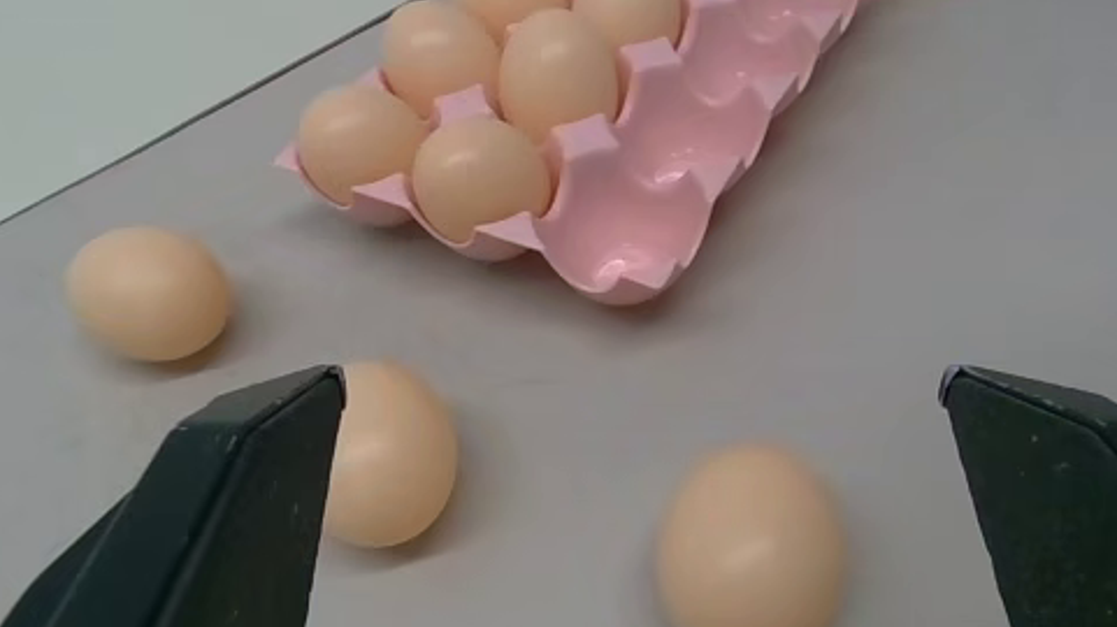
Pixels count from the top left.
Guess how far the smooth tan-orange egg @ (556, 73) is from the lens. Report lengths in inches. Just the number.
11.0
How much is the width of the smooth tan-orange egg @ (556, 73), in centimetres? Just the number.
3.8
